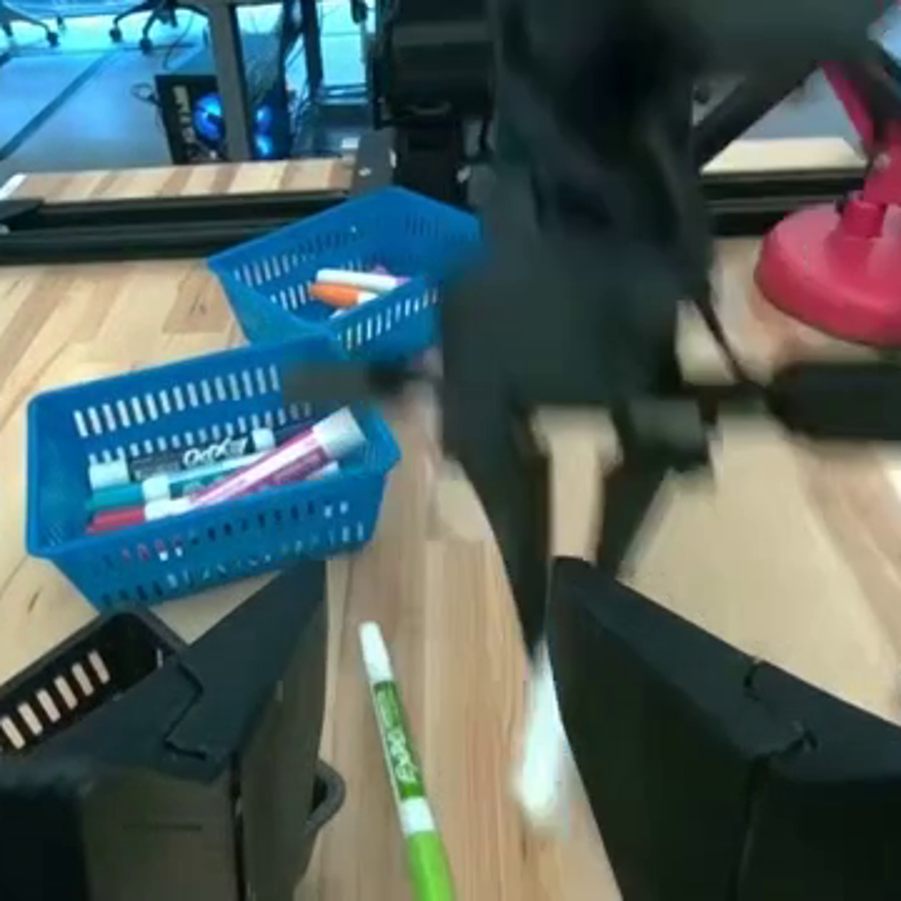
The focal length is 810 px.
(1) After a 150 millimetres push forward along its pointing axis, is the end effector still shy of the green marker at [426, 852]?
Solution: No
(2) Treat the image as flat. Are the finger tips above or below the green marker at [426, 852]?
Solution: Above
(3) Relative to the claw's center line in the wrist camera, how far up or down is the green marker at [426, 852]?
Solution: Down 151 millimetres
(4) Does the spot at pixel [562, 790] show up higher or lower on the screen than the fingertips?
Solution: Lower
